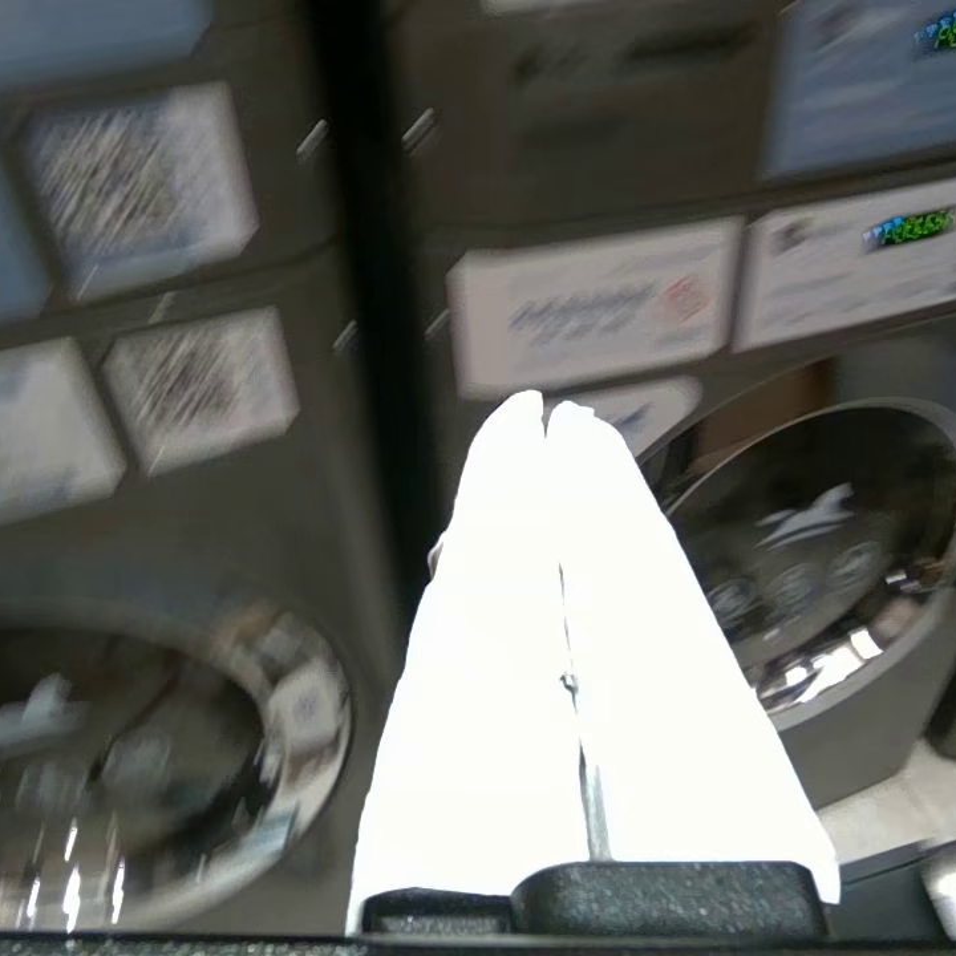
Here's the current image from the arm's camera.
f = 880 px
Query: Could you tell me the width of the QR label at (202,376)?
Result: 113 millimeters
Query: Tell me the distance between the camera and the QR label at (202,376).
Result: 567 millimeters
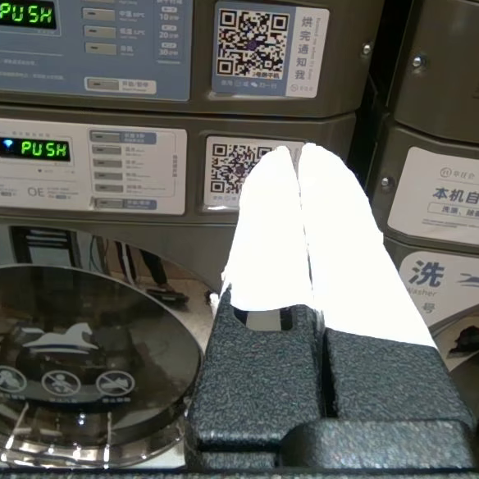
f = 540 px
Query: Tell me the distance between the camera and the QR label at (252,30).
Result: 478 millimeters
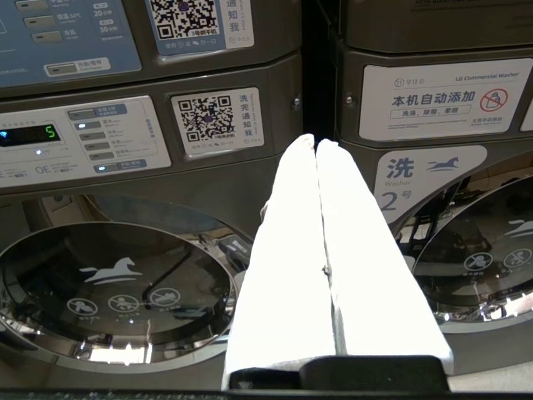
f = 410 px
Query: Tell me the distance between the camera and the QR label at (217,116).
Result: 496 millimeters
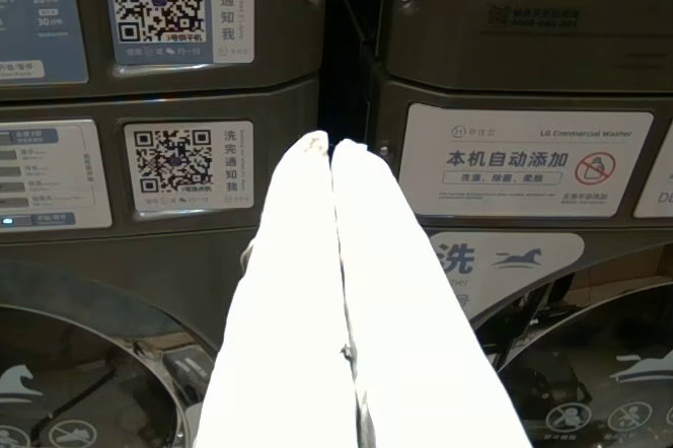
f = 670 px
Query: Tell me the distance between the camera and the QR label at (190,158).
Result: 545 millimeters
